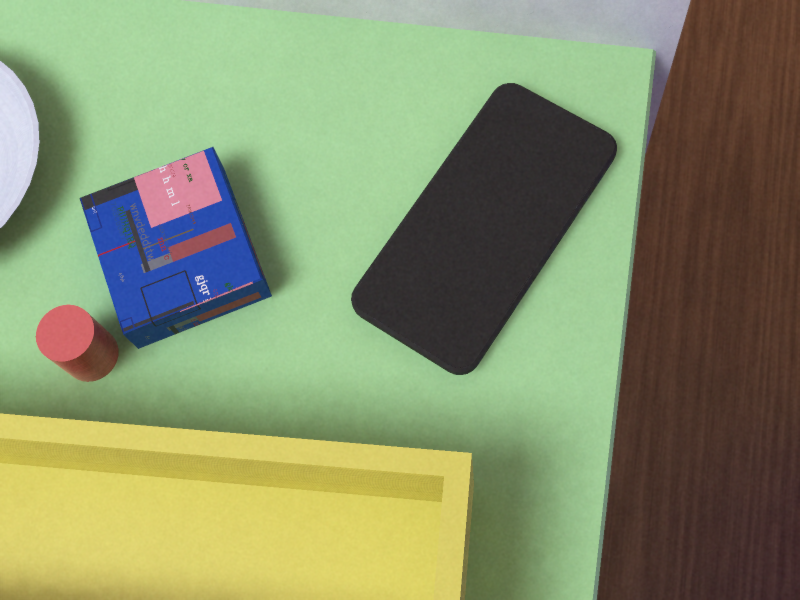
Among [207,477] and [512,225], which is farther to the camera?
[512,225]

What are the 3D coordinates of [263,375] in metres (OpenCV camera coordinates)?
(-0.068, 0.038, 0.565)

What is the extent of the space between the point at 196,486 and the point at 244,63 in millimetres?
235

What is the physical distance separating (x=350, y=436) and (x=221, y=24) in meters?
0.25

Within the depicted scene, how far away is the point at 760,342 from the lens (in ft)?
4.07

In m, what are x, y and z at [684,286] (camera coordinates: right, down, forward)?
(0.320, -0.015, 1.269)

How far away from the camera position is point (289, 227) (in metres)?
0.59

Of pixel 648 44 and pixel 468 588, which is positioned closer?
pixel 468 588

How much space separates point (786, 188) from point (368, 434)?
89.8 cm

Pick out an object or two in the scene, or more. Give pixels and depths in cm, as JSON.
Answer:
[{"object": "cylinder", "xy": [77, 343], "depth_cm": 53.8}, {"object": "box", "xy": [174, 248], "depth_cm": 56.2}]

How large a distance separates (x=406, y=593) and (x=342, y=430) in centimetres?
8.4

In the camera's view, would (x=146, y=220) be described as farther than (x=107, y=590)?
Yes

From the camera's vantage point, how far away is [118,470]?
0.54 metres

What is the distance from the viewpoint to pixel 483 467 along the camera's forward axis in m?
0.54

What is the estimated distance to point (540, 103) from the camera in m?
0.59

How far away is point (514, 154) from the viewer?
1.920ft

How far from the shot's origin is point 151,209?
0.57m

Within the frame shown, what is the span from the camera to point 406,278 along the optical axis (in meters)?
0.57
